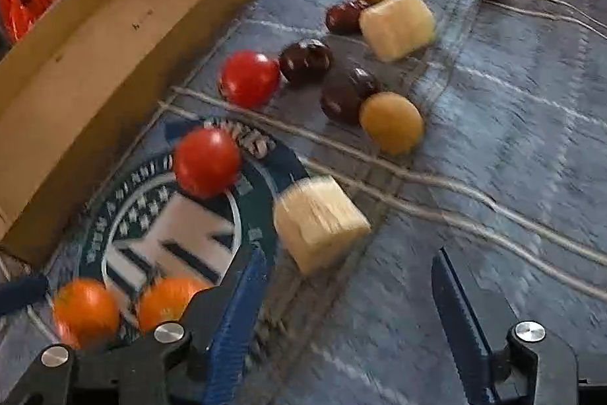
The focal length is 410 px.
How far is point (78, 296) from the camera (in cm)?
14.5
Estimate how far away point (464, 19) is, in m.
0.23
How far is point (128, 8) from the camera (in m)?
0.33
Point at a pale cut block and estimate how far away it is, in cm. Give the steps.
Location: (321, 220)
Edge pixels: (288, 187), (342, 257)
Size in pixels = √((342 - 288)² + (257 - 187)²) = 88 px
True size ≈ 3.4 cm
Distance from the camera = focal length · true size / size in pixels = 410 · 3.4 / 88 = 15.8 cm
